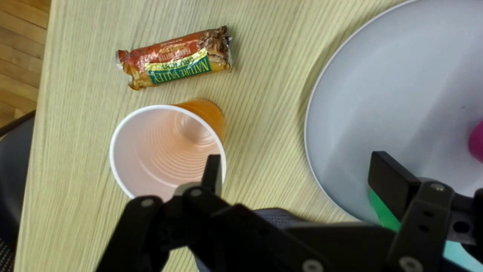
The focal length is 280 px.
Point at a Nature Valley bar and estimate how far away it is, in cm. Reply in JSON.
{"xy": [175, 59], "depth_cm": 28.6}
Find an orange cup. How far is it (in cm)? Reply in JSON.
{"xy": [165, 147], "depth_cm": 29.7}
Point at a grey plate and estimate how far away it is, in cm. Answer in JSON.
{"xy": [339, 113], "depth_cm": 31.0}
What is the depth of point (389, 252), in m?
0.07
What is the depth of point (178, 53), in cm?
28.4
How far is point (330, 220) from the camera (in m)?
0.35
